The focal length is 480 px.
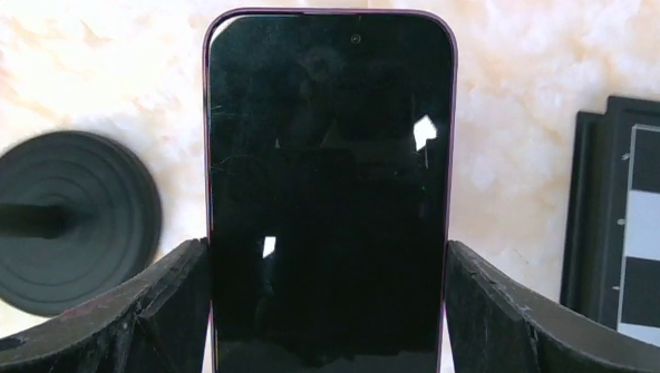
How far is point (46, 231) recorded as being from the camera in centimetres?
26.9

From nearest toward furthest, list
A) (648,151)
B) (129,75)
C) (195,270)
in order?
(195,270) → (648,151) → (129,75)

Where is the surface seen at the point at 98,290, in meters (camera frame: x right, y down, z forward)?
(-0.136, 0.061, 0.285)

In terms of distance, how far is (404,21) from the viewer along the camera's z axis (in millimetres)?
129

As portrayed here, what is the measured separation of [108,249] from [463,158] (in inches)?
8.67

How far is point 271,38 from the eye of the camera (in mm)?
131

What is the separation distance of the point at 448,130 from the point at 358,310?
0.190 ft

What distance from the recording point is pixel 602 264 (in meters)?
0.255

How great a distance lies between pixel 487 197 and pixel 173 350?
0.755 ft

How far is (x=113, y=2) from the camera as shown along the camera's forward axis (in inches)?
12.31

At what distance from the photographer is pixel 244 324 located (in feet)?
0.471

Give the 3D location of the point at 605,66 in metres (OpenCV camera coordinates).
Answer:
(0.176, -0.077, 0.301)

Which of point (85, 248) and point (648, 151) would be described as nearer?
point (648, 151)

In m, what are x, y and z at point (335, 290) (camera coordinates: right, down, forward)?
(0.002, 0.030, 0.141)

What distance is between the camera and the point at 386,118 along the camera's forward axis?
0.133 meters

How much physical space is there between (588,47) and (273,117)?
25.7cm

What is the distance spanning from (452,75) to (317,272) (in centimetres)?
6.7

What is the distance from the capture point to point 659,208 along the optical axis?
25.5 cm

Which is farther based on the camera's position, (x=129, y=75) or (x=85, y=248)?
(x=129, y=75)

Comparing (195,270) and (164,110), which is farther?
(164,110)

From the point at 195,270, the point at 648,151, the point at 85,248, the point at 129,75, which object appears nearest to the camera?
the point at 195,270

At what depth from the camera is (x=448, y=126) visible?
0.133 meters

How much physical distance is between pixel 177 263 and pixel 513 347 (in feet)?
0.261
